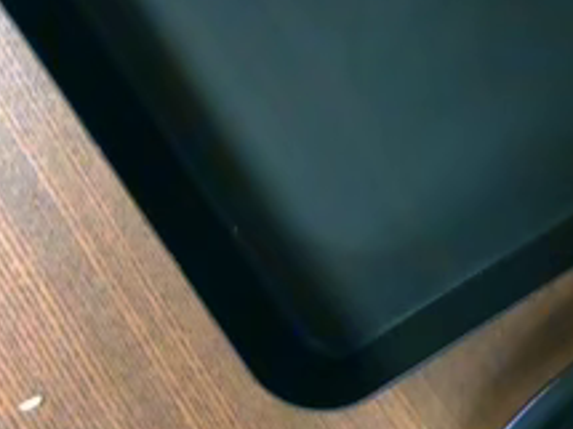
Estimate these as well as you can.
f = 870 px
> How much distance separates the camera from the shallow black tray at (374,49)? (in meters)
0.293 m.
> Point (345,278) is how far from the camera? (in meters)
0.299 m.
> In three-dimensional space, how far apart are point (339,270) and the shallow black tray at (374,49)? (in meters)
0.075 m.
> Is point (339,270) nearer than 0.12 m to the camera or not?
No.
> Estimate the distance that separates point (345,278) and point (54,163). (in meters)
0.103 m.
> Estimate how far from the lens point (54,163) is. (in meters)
0.317 m.
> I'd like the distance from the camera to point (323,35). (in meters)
0.296 m.
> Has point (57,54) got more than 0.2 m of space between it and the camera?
Yes.
